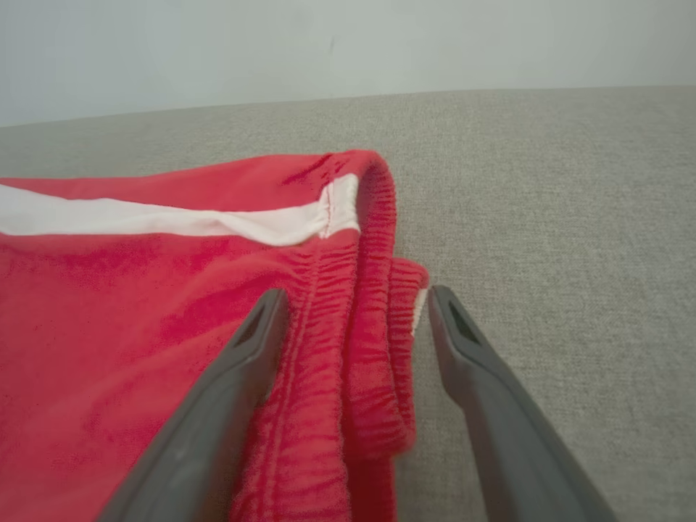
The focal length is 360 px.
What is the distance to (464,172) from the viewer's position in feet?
0.67

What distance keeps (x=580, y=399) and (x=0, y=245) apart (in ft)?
0.89

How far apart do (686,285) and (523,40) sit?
383mm

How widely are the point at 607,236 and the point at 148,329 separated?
7.81 inches

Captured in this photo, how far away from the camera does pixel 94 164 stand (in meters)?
0.28

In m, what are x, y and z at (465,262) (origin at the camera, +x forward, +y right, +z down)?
(0.156, 0.052, 0.000)

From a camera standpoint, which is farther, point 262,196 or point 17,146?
point 17,146

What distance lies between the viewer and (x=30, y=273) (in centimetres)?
17.7

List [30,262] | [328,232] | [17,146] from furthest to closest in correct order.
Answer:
[17,146] → [30,262] → [328,232]

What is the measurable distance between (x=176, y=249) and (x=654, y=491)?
0.620 ft

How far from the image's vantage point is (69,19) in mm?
484

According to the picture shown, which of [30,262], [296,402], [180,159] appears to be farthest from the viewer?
[180,159]

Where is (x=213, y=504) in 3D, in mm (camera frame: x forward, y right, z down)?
(62, -24, 44)

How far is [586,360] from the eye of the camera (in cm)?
11.8

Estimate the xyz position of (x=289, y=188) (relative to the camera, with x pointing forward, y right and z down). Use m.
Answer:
(0.146, -0.023, -0.028)

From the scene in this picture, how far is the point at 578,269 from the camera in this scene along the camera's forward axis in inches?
5.68

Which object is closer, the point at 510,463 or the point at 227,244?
the point at 510,463

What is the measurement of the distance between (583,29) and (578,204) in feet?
1.14

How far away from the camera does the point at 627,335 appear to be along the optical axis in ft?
0.40

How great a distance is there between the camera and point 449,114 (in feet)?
0.86

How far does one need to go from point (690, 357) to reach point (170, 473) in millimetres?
159

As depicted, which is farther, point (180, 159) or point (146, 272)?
point (180, 159)

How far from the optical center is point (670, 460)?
94 mm
